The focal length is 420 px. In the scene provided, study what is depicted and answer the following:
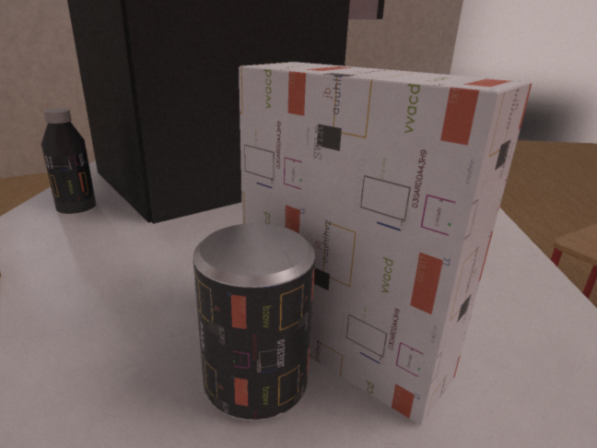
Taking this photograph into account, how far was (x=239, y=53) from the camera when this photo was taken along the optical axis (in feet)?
1.709

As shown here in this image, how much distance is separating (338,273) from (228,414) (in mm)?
115

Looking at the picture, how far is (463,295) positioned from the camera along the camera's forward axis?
256 millimetres

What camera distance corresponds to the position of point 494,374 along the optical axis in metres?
0.320

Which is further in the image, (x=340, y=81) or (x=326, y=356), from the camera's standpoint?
(x=326, y=356)

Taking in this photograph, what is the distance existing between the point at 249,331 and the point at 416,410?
12.4 cm

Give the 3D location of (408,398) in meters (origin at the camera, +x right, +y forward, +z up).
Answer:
(0.070, 0.274, -0.112)

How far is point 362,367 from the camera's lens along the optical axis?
0.957ft

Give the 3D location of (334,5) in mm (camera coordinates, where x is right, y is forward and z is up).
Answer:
(49, 585, 300)

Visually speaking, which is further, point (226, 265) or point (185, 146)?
point (185, 146)

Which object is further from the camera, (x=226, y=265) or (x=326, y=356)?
(x=326, y=356)

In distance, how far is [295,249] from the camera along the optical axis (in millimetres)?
253

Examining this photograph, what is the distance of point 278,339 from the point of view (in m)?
0.243

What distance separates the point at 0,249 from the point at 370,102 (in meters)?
0.448

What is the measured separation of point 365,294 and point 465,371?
0.117m

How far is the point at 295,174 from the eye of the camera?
0.905 feet

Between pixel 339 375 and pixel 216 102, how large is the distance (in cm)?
36.5

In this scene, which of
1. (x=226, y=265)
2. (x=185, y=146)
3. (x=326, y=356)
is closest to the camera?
(x=226, y=265)

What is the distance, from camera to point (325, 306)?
11.66 inches

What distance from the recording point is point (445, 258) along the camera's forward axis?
22.7 centimetres

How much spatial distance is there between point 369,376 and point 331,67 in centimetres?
20.9

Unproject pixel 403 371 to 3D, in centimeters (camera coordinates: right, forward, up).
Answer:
(6.6, 27.0, -9.3)

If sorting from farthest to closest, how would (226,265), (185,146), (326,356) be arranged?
(185,146)
(326,356)
(226,265)
